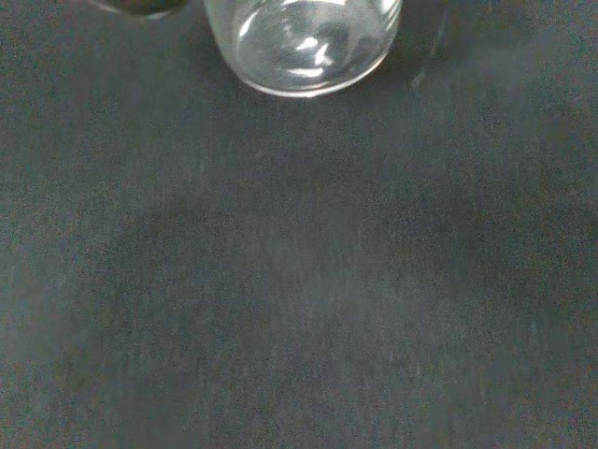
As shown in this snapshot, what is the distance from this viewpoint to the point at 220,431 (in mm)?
105

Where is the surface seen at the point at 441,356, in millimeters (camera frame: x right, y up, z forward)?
(27, -25, 110)

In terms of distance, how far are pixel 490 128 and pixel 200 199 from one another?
0.075 meters

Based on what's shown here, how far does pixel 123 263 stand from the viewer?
0.132 m

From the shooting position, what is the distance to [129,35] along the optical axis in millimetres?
188

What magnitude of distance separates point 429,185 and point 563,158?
0.032m

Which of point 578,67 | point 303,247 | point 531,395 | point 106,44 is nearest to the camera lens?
point 531,395

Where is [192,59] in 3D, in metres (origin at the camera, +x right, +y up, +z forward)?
(-0.033, 0.051, 0.176)

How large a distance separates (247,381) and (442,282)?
0.045 metres

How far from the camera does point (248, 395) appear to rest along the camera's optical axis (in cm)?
10.9

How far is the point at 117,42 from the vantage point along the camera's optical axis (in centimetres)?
18.6

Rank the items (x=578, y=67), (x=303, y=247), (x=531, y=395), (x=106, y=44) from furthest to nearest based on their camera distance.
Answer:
(x=106, y=44) > (x=578, y=67) > (x=303, y=247) > (x=531, y=395)

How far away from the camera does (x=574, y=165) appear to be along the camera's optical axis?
0.134m

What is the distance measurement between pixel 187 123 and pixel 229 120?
0.012 meters

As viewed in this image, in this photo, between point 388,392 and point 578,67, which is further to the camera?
point 578,67

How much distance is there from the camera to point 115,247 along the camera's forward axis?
13.5 cm

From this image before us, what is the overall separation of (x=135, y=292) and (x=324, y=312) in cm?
4.3

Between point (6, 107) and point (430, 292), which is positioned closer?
point (430, 292)

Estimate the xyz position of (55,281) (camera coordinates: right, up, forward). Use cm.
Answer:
(-5.6, -1.3, 13.1)

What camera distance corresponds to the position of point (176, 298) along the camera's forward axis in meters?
0.125

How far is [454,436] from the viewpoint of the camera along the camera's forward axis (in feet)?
0.329

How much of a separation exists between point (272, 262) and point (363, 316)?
0.024 m

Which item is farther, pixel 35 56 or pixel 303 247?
pixel 35 56
